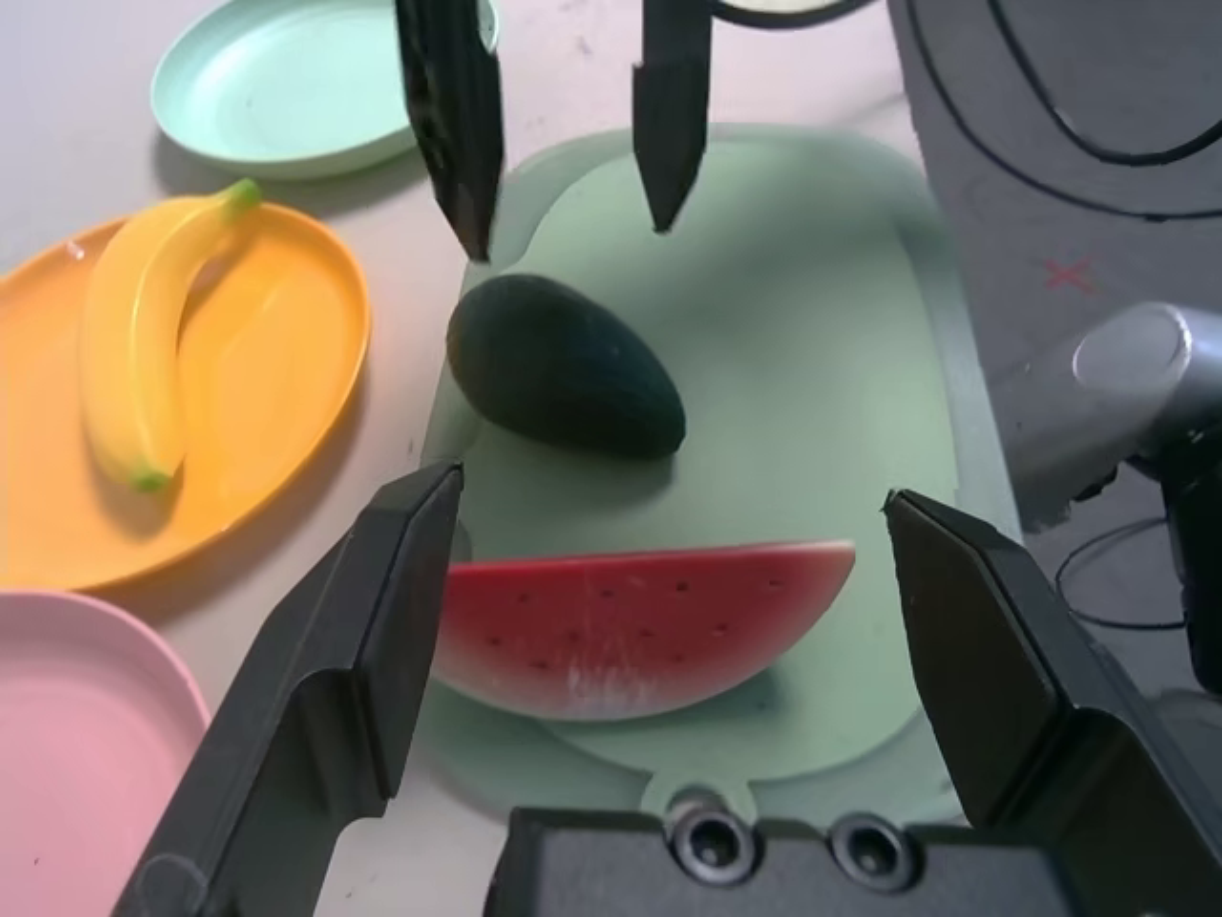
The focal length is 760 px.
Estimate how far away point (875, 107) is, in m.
0.34
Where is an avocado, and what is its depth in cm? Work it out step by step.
Location: (545, 362)
Opposite edges: (449, 322), (685, 417)
Span in pixels = √((685 − 449)² + (417 − 322)²) = 254 px
Actual span ≈ 8.0 cm
Depth = focal length × actual span ÷ span in pixels = 760 × 8.0 ÷ 254 = 23.9 cm
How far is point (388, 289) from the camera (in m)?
0.32
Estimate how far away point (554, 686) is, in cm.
18.9
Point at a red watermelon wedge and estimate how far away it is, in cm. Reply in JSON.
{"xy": [600, 635], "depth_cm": 17.9}
